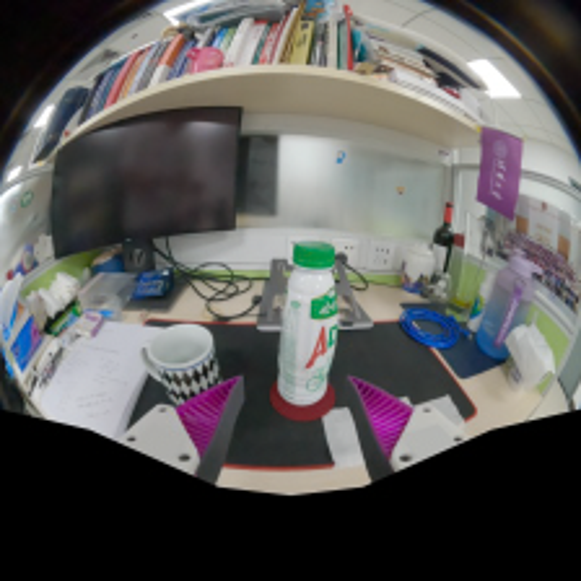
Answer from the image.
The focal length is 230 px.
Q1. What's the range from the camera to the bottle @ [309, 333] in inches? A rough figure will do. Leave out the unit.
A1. 9

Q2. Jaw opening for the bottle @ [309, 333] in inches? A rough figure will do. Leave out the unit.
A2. 2

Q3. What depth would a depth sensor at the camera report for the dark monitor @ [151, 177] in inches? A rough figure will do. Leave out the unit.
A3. 18

